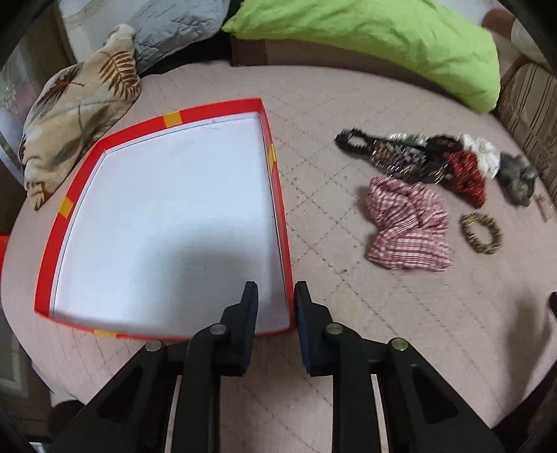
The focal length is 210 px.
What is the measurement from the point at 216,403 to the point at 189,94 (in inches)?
18.11

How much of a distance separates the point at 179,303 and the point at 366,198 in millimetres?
182

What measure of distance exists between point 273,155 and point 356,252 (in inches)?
4.18

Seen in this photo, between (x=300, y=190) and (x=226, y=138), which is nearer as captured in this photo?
(x=300, y=190)

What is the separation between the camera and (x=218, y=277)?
0.150m

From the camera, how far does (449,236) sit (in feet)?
0.532

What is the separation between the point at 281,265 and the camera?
0.506 feet

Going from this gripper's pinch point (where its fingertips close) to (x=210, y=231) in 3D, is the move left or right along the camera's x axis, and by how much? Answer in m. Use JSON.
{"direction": "left", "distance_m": 0.053}

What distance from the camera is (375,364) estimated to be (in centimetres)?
6.2

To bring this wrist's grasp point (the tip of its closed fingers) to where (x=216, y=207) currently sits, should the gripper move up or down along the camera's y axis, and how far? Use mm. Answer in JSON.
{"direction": "up", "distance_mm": 58}

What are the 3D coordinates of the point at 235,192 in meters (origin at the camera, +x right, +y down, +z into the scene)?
(-0.037, -0.037, 0.188)

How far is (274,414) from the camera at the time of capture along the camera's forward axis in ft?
0.337

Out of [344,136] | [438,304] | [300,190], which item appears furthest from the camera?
[344,136]

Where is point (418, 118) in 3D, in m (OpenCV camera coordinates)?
(0.244, -0.197, 0.268)

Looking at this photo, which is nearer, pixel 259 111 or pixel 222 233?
pixel 222 233

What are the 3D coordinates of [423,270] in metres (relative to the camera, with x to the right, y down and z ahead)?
(0.123, 0.030, 0.147)

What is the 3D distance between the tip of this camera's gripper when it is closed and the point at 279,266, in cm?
2.7

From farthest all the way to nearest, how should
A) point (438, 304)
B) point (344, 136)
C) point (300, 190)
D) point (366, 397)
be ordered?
1. point (344, 136)
2. point (300, 190)
3. point (438, 304)
4. point (366, 397)

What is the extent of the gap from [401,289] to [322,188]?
0.372 feet

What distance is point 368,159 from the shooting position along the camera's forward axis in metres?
0.214

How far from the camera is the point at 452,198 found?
0.610 feet

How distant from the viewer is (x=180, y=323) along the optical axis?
0.132 m

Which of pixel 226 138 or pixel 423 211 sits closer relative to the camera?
pixel 423 211

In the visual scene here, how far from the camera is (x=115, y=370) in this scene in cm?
11.0

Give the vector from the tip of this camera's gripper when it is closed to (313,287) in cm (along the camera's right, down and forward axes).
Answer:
(2.6, 0.3, 1.6)

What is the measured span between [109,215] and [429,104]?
1.904 feet

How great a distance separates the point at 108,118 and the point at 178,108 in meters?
0.181
